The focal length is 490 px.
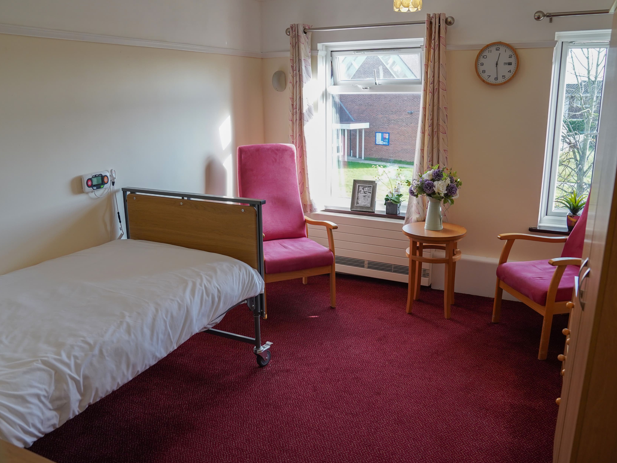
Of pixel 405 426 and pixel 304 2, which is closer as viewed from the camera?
pixel 405 426

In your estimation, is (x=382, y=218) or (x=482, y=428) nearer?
(x=482, y=428)

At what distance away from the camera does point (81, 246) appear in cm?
287

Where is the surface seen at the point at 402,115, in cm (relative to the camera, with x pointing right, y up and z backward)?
(76, 94, -402)

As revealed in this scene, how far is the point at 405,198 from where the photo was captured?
4.08 m

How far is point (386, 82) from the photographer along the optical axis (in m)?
4.00

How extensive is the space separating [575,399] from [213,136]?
3.11 m

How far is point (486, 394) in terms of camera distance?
8.19 ft

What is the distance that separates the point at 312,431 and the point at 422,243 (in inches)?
70.3

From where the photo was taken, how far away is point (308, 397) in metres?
2.48

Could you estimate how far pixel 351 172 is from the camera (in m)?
4.33

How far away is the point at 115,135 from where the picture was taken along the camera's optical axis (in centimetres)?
299

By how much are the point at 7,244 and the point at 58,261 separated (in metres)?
0.25

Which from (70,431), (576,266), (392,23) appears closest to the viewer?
(70,431)

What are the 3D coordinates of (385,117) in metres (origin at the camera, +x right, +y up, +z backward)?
(0.63, 0.94, -4.09)

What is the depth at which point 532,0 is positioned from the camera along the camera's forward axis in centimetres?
325

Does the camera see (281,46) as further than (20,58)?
Yes

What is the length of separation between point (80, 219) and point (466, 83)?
2.73 m

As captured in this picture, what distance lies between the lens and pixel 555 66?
3.37m

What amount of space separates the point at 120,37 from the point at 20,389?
2.22 meters

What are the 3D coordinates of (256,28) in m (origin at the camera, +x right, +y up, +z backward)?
(-0.45, 1.72, -4.21)

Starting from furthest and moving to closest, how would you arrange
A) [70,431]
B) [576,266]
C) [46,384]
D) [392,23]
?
[392,23], [576,266], [70,431], [46,384]

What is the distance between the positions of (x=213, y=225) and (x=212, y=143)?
1297mm
